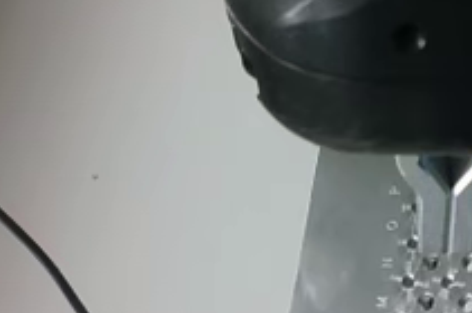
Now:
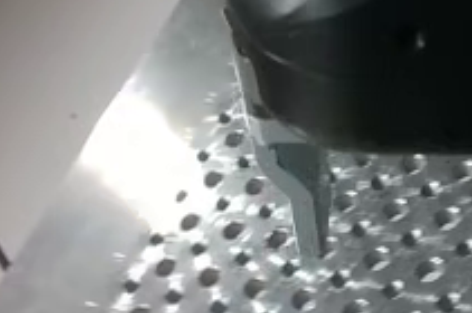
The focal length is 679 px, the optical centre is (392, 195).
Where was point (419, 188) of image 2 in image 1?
out of view
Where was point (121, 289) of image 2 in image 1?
out of view
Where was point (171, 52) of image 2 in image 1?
[330, 220]
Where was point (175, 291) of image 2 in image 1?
out of view
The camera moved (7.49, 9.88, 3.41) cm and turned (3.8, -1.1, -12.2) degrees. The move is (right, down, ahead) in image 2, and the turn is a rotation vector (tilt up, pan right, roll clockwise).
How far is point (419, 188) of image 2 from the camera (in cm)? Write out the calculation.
Same point in image 1: out of view, so can't triangulate
Depth: about 24.7 cm
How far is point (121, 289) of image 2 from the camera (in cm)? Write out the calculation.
Same point in image 1: out of view, so can't triangulate
Depth: about 25.8 cm
